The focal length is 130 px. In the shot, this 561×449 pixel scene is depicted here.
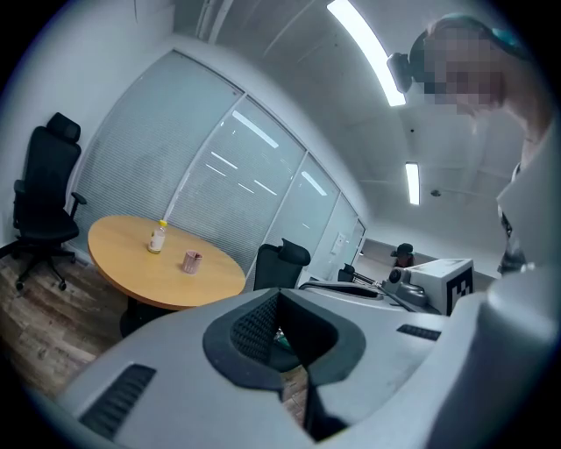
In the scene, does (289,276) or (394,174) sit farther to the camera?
(394,174)

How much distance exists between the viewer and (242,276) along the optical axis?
2.876 feet

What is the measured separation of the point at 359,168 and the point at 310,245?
7.337ft

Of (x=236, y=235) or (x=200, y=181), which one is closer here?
(x=200, y=181)

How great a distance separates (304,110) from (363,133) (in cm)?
142.6

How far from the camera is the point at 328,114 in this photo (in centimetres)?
187.9

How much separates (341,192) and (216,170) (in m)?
2.219

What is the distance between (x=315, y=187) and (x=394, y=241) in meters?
3.210

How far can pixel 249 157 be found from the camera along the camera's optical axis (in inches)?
53.75

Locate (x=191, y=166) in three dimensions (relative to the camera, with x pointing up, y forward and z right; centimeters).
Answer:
(55.5, 106.2, -84.4)

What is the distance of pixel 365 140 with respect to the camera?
2.260 meters

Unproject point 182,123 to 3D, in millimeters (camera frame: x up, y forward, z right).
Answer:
(965, 903, -928)

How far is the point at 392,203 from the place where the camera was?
342.7 centimetres

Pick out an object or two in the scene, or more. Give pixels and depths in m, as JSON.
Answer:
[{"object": "holder", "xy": [190, 261], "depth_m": 0.561}]

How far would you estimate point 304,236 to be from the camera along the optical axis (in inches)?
82.57

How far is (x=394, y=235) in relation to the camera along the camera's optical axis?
322.1 cm

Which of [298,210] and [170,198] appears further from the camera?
[298,210]

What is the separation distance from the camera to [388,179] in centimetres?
276.2
